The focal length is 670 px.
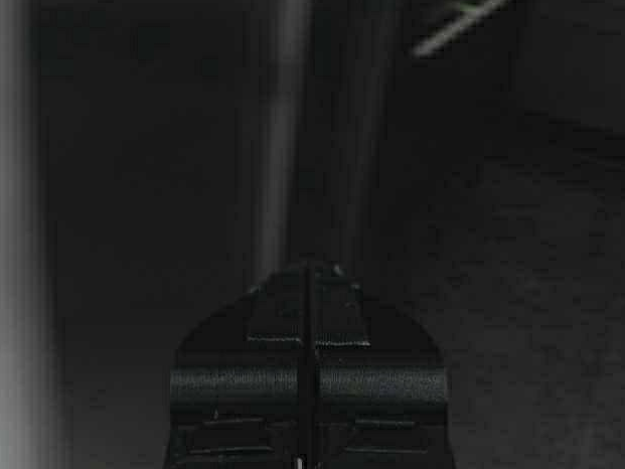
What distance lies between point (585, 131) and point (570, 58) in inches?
10.65

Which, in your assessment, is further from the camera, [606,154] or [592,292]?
[606,154]

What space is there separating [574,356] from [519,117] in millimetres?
1268

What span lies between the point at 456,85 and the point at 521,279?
579 millimetres

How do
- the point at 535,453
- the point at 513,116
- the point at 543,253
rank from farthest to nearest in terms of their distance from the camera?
the point at 513,116 > the point at 543,253 > the point at 535,453

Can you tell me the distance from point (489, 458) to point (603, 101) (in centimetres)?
160.9

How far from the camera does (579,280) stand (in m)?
1.763

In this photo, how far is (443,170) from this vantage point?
2083 mm

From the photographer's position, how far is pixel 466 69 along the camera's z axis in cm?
195.2

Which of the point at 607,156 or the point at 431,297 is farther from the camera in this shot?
the point at 607,156

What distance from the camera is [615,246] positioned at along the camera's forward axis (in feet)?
6.305

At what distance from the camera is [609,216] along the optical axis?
2.061 meters

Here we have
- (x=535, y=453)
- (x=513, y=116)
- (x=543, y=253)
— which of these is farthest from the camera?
(x=513, y=116)

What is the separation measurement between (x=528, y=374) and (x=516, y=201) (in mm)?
762

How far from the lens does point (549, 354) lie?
59.76 inches

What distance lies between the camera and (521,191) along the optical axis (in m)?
2.144

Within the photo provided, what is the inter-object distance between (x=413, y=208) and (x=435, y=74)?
15.22 inches

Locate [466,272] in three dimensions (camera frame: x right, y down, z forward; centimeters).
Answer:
(40.4, 9.9, 175.4)

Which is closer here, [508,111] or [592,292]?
[592,292]

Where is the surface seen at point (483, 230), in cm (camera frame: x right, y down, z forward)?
(49.2, -1.0, 192.6)

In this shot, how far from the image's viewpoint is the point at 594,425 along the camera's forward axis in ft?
4.460

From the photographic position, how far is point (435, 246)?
1.838 metres

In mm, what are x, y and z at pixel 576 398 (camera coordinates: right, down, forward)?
(563, 350, 1417)
